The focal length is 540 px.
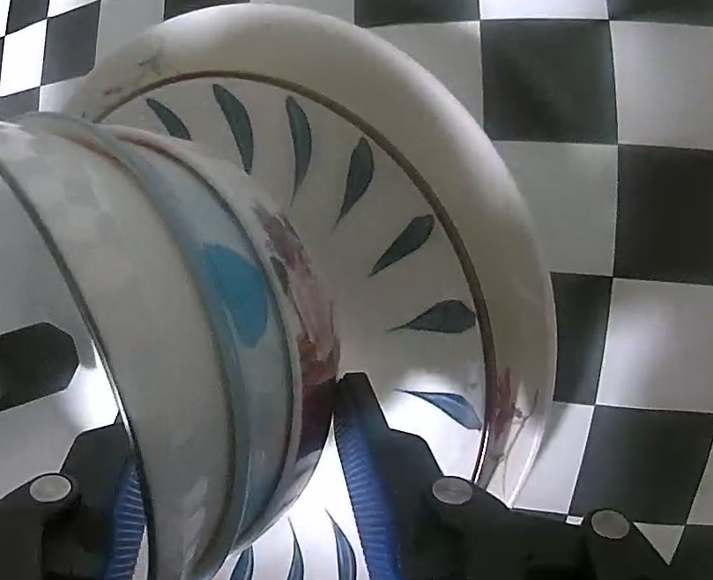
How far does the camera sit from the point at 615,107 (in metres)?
0.148

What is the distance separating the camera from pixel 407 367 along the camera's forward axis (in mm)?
151

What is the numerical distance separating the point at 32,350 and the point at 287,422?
0.074 metres

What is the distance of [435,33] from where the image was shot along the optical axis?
165 millimetres

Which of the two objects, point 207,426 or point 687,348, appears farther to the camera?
point 687,348

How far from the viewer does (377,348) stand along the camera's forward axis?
0.154 m

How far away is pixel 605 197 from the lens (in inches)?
6.01

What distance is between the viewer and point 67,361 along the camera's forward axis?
135 mm

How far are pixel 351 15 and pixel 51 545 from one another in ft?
0.587

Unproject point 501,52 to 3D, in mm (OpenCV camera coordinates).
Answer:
(49, -74, 158)

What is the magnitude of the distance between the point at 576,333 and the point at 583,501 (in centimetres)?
5.8

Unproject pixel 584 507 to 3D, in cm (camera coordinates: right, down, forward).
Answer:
(8.0, 7.3, 16.3)

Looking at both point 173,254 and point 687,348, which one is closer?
point 173,254

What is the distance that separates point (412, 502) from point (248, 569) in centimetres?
12.4

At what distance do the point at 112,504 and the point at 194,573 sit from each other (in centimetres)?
2.8

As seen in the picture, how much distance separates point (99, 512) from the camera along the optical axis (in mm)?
75

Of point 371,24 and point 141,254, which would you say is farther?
point 371,24

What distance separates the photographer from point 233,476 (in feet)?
0.307

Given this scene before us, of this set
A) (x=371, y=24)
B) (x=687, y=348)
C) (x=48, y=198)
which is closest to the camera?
(x=48, y=198)

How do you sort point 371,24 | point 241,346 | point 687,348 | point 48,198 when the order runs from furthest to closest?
point 371,24
point 687,348
point 241,346
point 48,198

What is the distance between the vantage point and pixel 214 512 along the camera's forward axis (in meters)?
0.092

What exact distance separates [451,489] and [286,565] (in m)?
0.114

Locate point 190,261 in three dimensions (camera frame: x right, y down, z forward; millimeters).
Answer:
(-28, -5, 88)
